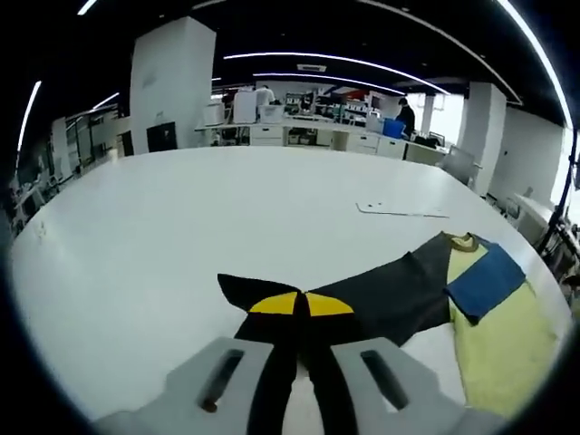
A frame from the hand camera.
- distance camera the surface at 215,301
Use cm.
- 20.9 centimetres.
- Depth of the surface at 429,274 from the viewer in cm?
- 24.9 centimetres.
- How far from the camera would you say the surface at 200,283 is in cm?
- 23.0 centimetres.
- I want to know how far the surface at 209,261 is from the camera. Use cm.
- 26.8 centimetres.
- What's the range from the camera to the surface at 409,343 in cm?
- 16.0 centimetres.
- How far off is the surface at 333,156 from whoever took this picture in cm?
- 85.1 centimetres.
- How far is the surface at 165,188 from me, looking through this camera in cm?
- 49.0 centimetres.
